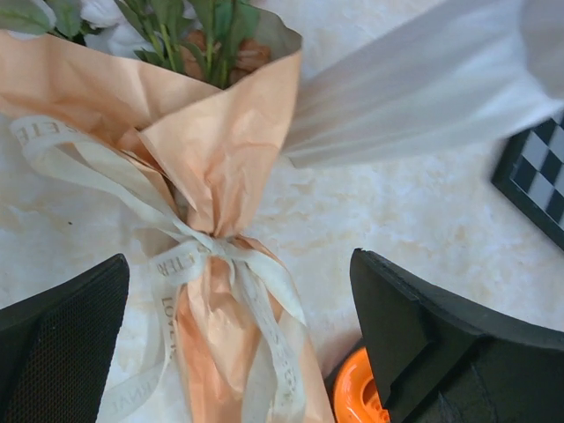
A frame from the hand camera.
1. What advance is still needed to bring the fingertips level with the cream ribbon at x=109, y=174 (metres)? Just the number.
0.095
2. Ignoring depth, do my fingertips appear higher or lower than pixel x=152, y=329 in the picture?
higher
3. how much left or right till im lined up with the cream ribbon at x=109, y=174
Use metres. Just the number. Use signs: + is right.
-0.087
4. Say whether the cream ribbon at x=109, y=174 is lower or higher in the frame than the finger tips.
higher
